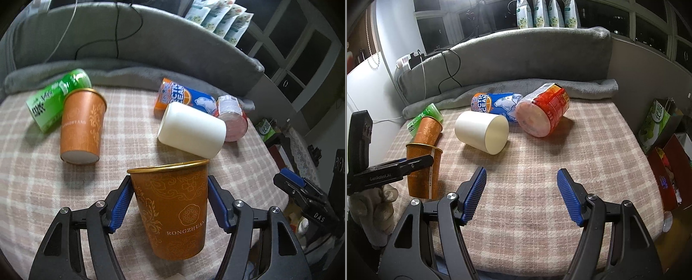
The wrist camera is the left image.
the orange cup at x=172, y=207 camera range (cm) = 8
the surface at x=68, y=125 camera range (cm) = 12
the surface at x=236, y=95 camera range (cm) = 45
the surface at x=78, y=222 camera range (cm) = 6
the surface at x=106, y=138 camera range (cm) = 19
